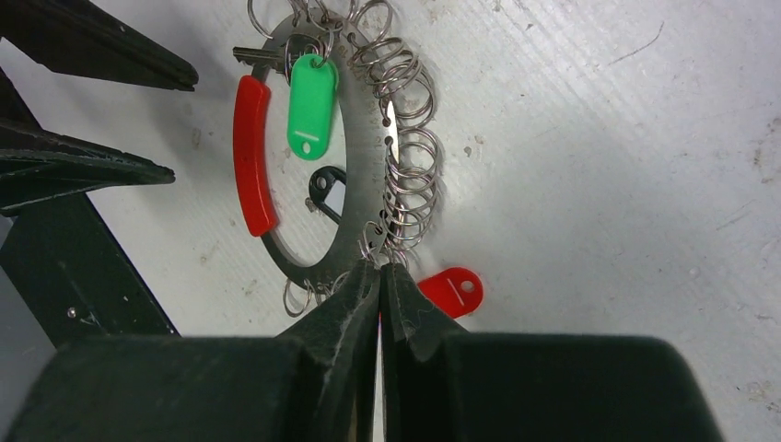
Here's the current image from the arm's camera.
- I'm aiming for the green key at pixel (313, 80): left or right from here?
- Left
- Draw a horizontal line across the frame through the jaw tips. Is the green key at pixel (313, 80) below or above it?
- Above
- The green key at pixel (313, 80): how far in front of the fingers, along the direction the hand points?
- Approx. 8.3 cm
